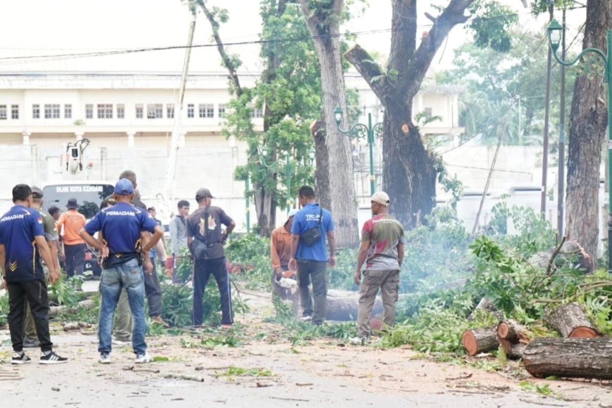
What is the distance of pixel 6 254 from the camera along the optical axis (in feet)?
35.8

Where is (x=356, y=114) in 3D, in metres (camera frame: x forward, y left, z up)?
(49.69, -2.23, 3.98)

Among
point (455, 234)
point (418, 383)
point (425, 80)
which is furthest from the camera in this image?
point (425, 80)

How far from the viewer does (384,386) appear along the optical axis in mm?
9328

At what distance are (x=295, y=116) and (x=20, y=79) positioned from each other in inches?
1572

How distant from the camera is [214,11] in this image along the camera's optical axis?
41875mm

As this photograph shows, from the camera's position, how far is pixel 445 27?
2581cm

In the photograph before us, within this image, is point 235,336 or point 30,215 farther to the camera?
point 235,336

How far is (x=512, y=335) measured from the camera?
10.6m

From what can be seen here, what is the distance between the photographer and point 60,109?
7838 cm

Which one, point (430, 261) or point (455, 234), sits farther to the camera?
point (455, 234)

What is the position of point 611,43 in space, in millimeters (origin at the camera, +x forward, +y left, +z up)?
(16438, -4492, 2357)

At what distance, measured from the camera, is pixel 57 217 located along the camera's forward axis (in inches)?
907

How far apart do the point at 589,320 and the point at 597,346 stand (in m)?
1.52

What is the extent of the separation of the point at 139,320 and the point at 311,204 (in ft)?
15.2

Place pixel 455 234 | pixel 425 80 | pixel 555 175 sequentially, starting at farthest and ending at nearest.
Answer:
pixel 425 80 > pixel 555 175 > pixel 455 234

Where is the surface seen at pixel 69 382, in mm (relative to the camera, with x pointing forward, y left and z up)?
(9469, 2005, -1513)

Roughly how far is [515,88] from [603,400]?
58938mm

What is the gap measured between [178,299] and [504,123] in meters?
50.4

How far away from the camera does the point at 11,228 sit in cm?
1090

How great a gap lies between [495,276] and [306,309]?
11.3 feet

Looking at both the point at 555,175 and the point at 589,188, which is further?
the point at 555,175

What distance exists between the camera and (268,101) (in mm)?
42438
